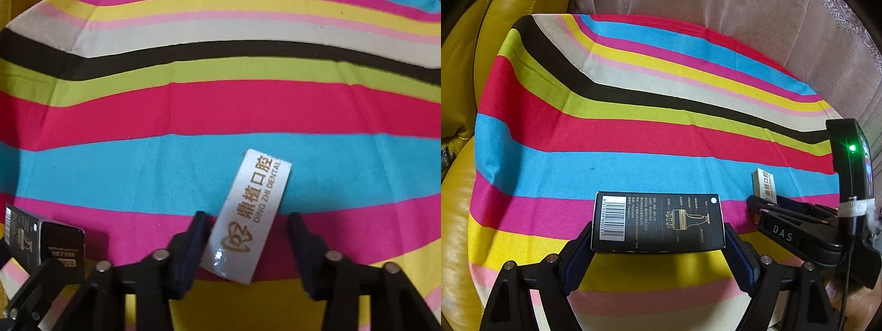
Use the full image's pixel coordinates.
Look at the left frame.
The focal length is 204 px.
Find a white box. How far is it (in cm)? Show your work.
Location: (250, 217)
Endpoints: (221, 207), (271, 225)
Size in the image = sqrt((271 - 221)^2 + (225 - 207)^2) = 53 px
Physical size: about 3.0 cm
Depth = focal length * physical size / size in the image = 204 * 3.0 / 53 = 11.5 cm
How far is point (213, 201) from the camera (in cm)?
13.1
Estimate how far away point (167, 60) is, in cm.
20.5
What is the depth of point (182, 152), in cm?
14.8
